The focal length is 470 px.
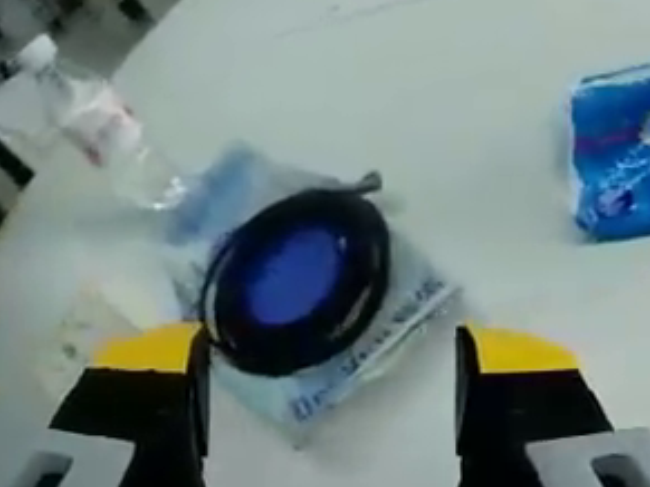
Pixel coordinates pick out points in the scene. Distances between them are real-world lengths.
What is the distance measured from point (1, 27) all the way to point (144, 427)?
18.287ft

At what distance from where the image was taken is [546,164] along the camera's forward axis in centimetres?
22.9

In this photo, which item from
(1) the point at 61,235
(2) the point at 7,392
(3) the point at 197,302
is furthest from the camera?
(1) the point at 61,235

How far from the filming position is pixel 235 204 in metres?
0.32

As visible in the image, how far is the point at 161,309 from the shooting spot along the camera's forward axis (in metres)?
0.32

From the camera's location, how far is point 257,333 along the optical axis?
0.24 m

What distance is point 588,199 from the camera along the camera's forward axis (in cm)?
19.4

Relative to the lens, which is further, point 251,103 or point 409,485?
point 251,103

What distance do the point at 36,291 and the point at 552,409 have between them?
0.49 metres

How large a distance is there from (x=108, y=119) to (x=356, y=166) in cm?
19.6

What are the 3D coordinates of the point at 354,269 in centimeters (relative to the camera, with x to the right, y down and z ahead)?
(1.4, 1.3, 23.4)

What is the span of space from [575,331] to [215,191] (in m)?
0.25

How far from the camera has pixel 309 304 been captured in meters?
0.24

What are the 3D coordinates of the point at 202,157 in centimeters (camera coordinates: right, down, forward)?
(-11.1, -7.5, 41.3)

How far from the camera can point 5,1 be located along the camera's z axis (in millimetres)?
3736

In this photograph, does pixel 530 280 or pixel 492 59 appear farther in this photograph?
pixel 492 59

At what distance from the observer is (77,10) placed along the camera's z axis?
4.17 m

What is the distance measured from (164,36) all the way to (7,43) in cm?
478.4

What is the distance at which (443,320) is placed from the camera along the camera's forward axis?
8.49 inches

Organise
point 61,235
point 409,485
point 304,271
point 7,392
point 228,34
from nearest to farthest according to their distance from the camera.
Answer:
point 409,485 < point 304,271 < point 7,392 < point 61,235 < point 228,34

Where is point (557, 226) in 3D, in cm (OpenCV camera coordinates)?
(11.1, -0.3, 20.8)

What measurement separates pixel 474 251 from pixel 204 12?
691 millimetres

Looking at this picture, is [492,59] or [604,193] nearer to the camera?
[604,193]
